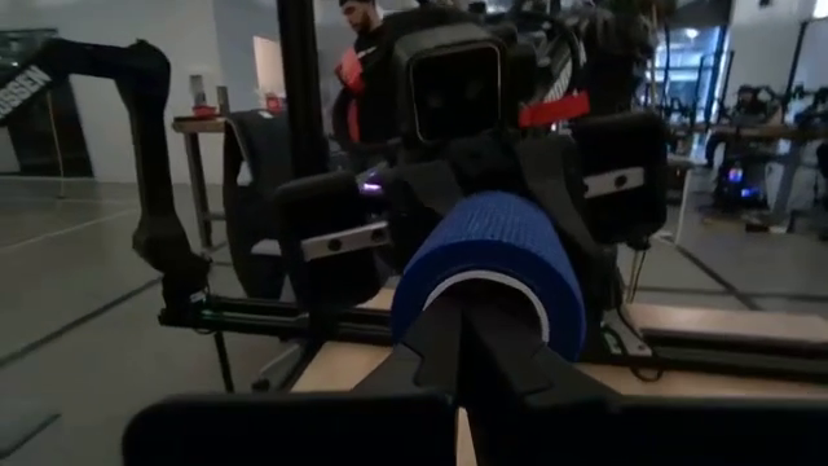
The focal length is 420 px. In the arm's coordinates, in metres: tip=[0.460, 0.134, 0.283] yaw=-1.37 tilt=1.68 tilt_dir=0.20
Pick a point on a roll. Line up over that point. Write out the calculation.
Roll: at (498, 253)
Spot straight below the gripper: (457, 306)
Error right in the picture ≈ 0.009 m
Error up in the picture ≈ -0.006 m (measured parallel to the ground, though from here the point appears above the landing spot)
Picture right, in the arm's axes = (cos(yaw), sin(yaw)) = (cos(-1.37), sin(-1.37)) = (0.199, -0.980)
Picture up, in the arm's axes = (-sin(yaw), cos(yaw)) = (0.980, 0.199)
Move = error right × picture right + error up × picture up = 0.009 × (0.199, -0.980) + (-0.006) × (0.980, 0.199) = (-0.004, -0.010) m
Target = tip + move = (0.460, 0.134) + (-0.004, -0.010) = (0.456, 0.124) m
Length of the move = √((-0.004)² + (-0.010)²) = 0.011 m
Already lined up (within 0.02 m)? 0.011 < 0.02, so yes
